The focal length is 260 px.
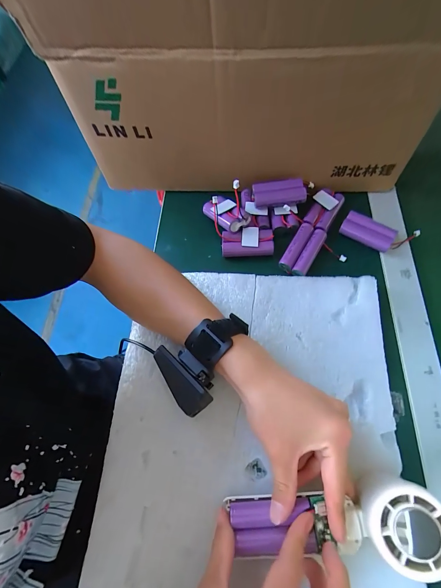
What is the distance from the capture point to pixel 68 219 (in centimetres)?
27.2

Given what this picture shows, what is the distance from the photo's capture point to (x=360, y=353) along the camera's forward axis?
0.900 ft

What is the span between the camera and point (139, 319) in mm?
286

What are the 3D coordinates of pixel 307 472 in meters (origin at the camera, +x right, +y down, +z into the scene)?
(0.078, 0.160, 0.215)

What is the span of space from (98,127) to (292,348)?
337mm

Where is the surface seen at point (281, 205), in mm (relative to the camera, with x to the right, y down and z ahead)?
(81, -111, 354)

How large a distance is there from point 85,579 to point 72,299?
1163mm

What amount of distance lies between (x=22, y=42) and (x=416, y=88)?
228.9 centimetres

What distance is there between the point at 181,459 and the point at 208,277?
0.200m

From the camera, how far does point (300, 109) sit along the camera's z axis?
354mm

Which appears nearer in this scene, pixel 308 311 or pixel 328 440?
pixel 328 440

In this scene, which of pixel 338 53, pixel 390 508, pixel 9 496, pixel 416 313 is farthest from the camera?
pixel 416 313

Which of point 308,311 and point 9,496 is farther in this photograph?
point 308,311

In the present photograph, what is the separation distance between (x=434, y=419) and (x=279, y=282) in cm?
21.7

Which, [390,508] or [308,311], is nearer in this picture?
[390,508]

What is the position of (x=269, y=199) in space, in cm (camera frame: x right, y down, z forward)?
(6.4, -11.8, 35.3)

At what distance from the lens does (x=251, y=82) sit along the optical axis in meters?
0.301

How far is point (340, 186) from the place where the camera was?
1.272 feet

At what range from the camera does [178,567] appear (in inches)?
7.63

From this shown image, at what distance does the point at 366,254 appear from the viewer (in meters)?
0.344

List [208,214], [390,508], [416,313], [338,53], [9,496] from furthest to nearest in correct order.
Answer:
[208,214] → [416,313] → [338,53] → [9,496] → [390,508]

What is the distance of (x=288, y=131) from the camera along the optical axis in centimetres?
41.7

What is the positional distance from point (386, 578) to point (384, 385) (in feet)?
0.524
